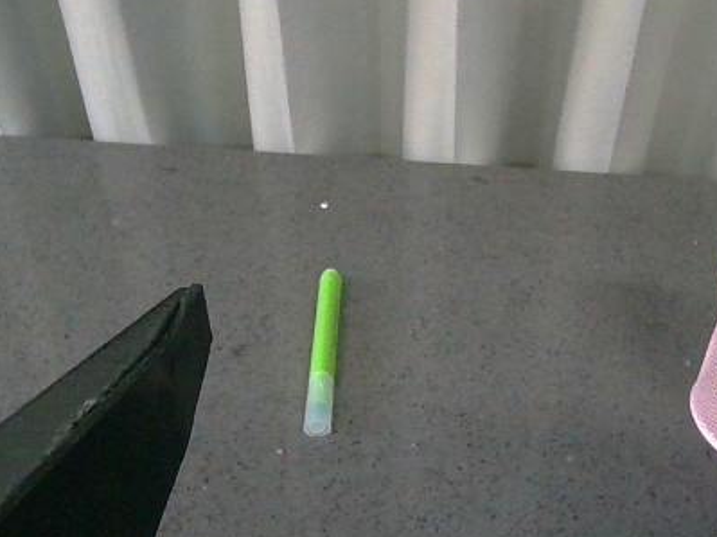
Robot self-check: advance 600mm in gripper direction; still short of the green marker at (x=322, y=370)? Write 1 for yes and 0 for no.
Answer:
0
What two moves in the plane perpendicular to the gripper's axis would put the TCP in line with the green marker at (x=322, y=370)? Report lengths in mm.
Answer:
70 to the left, then 259 down
